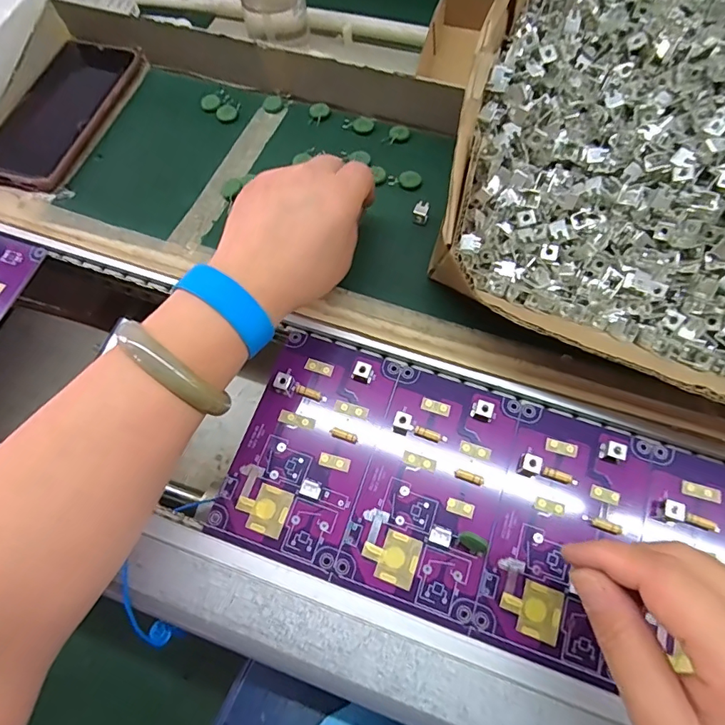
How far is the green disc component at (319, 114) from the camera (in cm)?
39.6
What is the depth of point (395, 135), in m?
0.385
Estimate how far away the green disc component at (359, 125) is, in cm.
39.1
